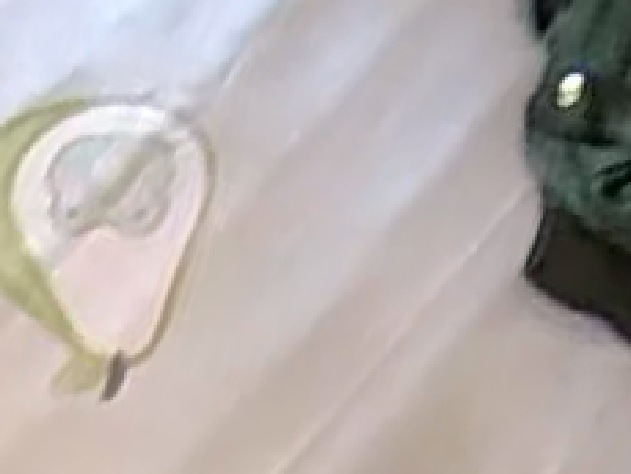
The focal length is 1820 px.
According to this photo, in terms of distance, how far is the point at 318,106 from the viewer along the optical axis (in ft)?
3.449

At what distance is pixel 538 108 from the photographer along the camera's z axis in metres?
1.027

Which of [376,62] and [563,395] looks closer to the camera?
[563,395]

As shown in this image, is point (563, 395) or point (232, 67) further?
point (232, 67)

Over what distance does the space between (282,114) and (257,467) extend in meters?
0.211

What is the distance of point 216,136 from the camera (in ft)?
3.407

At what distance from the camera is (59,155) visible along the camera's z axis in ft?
3.403

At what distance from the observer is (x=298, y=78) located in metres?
1.061

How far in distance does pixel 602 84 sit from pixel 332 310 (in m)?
0.194

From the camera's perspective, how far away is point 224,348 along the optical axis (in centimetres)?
97.8

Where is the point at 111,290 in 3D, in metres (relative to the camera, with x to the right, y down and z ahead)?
(-0.110, 0.029, 0.990)

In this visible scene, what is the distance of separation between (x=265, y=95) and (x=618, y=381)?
10.44 inches

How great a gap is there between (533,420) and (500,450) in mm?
24

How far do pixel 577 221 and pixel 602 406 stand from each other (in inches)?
3.89

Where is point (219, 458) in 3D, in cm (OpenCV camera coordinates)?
(-5.0, 11.5, 95.6)

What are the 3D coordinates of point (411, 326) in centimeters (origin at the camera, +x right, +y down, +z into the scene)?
(5.1, 4.7, 96.5)

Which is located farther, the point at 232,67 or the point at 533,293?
the point at 232,67

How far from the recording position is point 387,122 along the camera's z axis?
3.442ft

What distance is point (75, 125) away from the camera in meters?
1.053

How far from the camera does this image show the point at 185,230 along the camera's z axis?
100.7cm

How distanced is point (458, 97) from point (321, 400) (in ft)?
0.667
